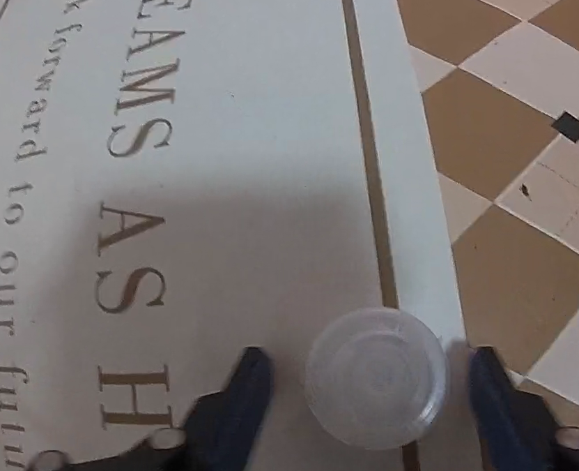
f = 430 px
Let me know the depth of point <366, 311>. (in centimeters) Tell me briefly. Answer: The depth of point <366, 311> is 12.6 cm.
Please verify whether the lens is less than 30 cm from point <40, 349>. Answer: yes
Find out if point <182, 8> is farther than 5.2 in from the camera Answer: yes
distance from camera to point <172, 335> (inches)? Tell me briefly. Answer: Point <172, 335> has a depth from the camera of 5.5 in.
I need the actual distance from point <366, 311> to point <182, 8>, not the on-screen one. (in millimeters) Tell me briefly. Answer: Point <366, 311> and point <182, 8> sit about 171 mm from each other.
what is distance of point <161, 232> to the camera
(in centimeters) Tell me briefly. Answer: In camera coordinates, point <161, 232> has a depth of 15.2 cm.
